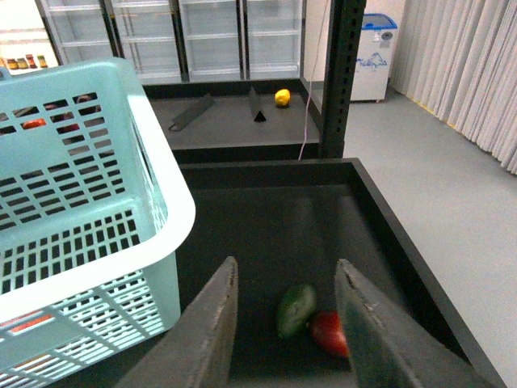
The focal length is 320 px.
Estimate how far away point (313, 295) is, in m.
0.529
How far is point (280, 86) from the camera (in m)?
1.504
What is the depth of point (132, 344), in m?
0.314
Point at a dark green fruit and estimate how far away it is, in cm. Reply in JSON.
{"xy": [296, 309], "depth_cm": 49.9}
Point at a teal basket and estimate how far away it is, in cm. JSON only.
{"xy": [121, 225], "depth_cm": 43.1}
